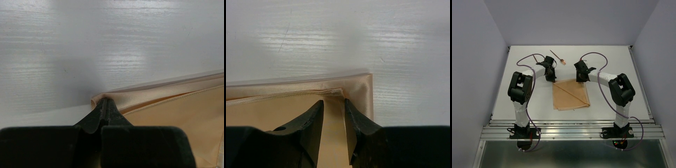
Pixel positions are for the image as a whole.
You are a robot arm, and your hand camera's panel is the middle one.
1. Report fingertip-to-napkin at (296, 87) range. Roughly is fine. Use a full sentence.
The Euclidean distance from the gripper fingertips to the napkin at (296, 87) is 2 inches.
